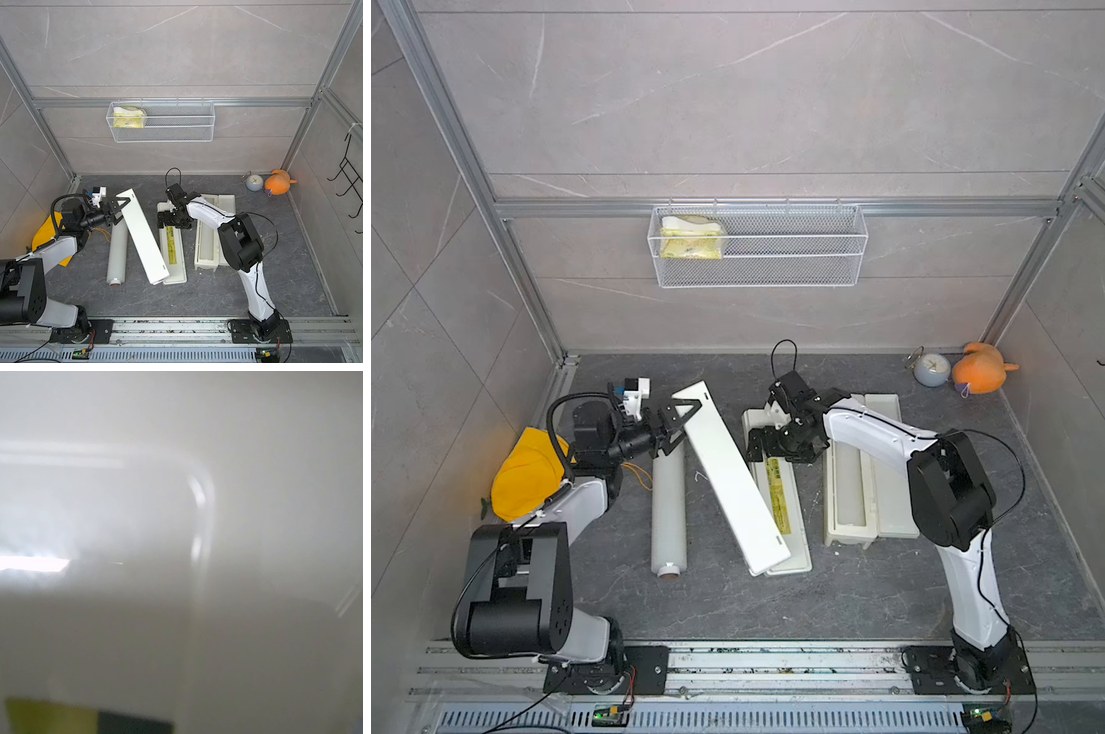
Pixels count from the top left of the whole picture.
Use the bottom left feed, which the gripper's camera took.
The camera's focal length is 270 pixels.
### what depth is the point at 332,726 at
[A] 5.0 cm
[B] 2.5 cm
A

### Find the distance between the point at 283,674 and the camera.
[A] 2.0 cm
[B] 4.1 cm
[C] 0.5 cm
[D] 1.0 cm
B

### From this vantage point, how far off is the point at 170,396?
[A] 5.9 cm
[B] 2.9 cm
B

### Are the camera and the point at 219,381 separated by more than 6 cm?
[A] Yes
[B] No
B

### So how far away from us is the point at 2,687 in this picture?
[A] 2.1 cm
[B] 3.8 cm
B

